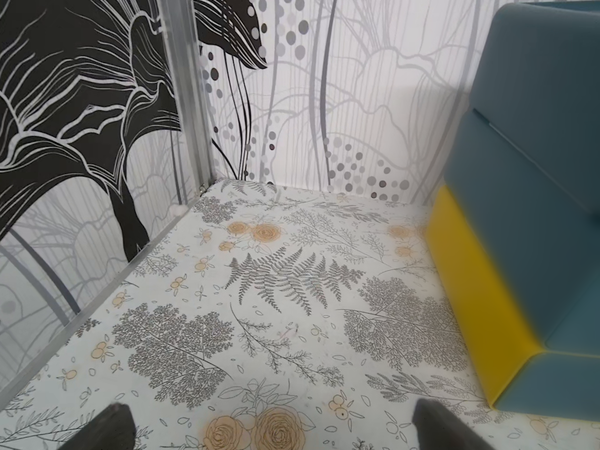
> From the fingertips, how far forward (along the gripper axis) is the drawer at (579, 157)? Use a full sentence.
The forward distance from the fingertips along the gripper's pointing direction to the drawer at (579, 157) is 10.4 centimetres.
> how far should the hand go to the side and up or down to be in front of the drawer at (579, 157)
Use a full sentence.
The end effector points straight at the drawer at (579, 157) after shifting 16.9 centimetres to the right and 5.2 centimetres up.
